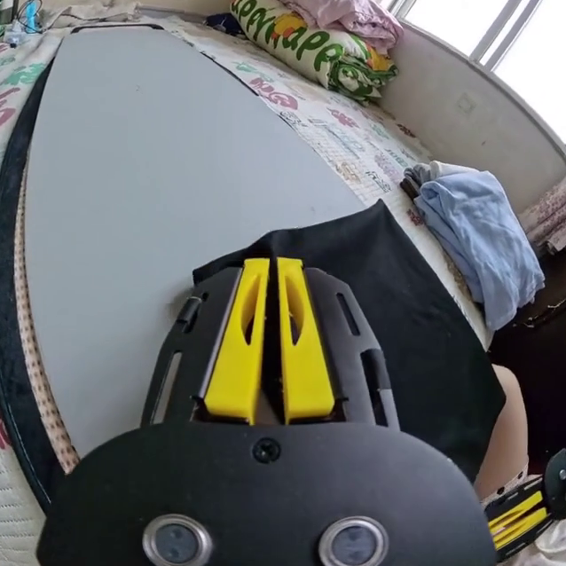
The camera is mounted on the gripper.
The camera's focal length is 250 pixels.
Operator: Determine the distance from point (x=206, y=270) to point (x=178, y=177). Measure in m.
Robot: 0.181 m
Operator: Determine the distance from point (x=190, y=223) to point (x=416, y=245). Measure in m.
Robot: 0.568 m
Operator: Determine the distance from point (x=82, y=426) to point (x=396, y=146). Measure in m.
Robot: 1.514 m
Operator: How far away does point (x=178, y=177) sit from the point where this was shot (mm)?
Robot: 348 mm
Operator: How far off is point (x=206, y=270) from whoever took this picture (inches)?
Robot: 11.0 in
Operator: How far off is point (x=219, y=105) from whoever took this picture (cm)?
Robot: 52.1 cm
